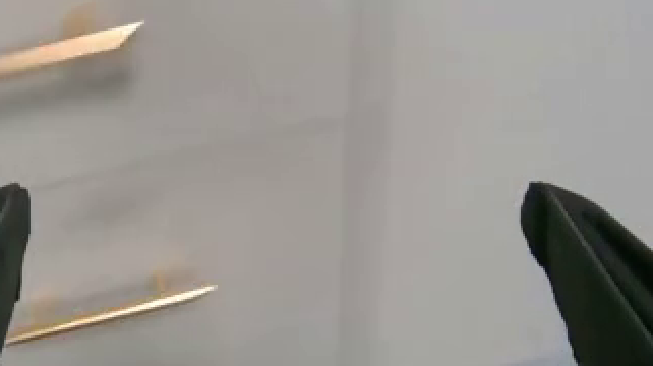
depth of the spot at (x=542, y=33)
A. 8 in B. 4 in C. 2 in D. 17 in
D
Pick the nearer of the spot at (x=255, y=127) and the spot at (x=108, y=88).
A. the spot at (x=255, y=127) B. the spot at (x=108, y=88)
B
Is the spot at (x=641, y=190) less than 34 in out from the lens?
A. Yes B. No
A
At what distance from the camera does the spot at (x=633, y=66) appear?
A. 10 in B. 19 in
B
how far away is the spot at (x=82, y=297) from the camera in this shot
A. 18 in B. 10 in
A
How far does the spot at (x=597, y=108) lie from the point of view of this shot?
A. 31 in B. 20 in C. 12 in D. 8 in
B
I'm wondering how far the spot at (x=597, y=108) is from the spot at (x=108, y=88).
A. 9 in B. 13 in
B
